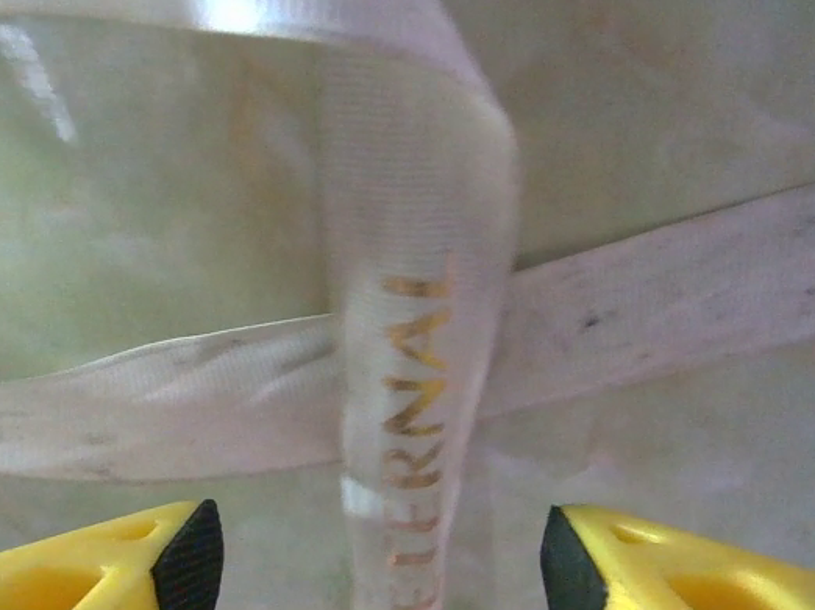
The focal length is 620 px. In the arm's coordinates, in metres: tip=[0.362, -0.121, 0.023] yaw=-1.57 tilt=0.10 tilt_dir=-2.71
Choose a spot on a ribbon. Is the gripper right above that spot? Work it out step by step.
Ribbon: pixel (406, 400)
Where the gripper would land: (380, 466)
Gap right in the picture ≈ 0.004 m
Gap up in the picture ≈ 0.015 m
Picture right, in the arm's axes = (cos(yaw), sin(yaw)) = (cos(-1.57), sin(-1.57)) = (0.001, -1.000)
Picture up, in the arm's axes = (-sin(yaw), cos(yaw)) = (1.000, 0.001)
Move = gap right * picture right + gap up * picture up = 0.004 * (0.001, -1.000) + 0.015 * (1.000, 0.001) = (0.015, -0.004) m
Goal = tip + move = (0.362, -0.121) + (0.015, -0.004) = (0.377, -0.125) m
Length of the move = sqrt(0.015^2 + (-0.004)^2) = 0.016 m
Lined up (within 0.02 m)? 0.016 < 0.02, so yes
